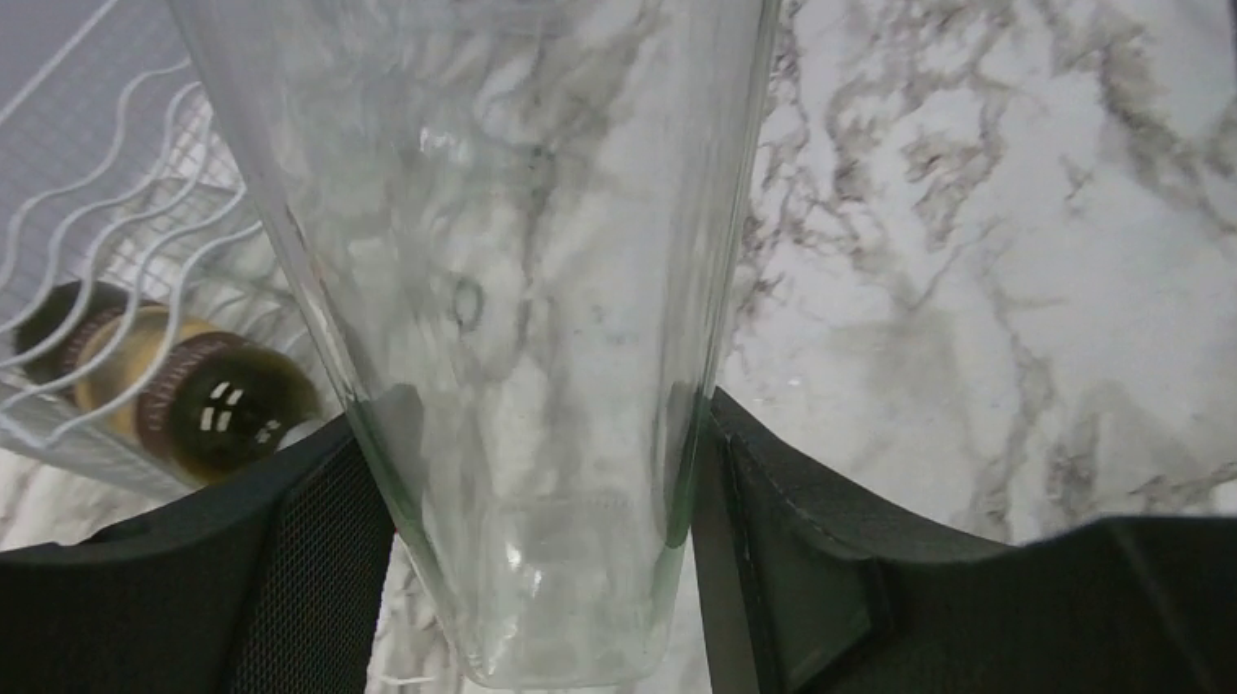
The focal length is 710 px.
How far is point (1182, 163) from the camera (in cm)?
29.8
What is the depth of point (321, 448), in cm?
10.4
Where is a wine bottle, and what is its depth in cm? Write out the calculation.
Pixel: (225, 396)
Edge pixels: (132, 442), (194, 318)
Size in the image = sqrt((194 - 132)**2 + (442 - 318)**2) = 139 px
Physical size ~ 6.7 cm
Depth = focal length * physical size / size in the image = 710 * 6.7 / 139 = 34.2 cm
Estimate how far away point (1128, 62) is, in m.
0.33
